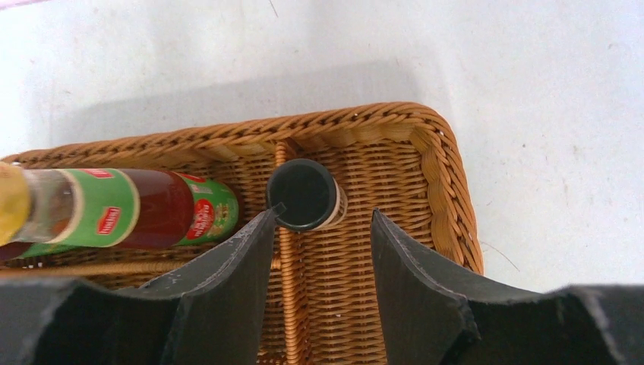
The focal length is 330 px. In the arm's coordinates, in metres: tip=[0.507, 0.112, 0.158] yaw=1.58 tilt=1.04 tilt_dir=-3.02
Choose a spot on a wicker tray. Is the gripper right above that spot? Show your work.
Wicker tray: at (383, 144)
Going straight down, the gripper lands at: (332, 221)
Gap right in the picture ~ 0.029 m
Gap up in the picture ~ 0.067 m
Picture right, in the arm's axes = (cos(yaw), sin(yaw)) = (cos(1.58), sin(1.58)) = (-0.009, 1.000)
Picture up, in the arm's axes = (-sin(yaw), cos(yaw)) = (-1.000, -0.009)
Move = gap right * picture right + gap up * picture up = 0.029 * (-0.009, 1.000) + 0.067 * (-1.000, -0.009) = (-0.067, 0.028) m
Target = tip + move = (0.507, 0.112) + (-0.067, 0.028) = (0.440, 0.140) m
Length of the move = sqrt((-0.067)**2 + 0.028**2) = 0.073 m
Lined up (within 0.02 m)? 0.073 >= 0.02, so no
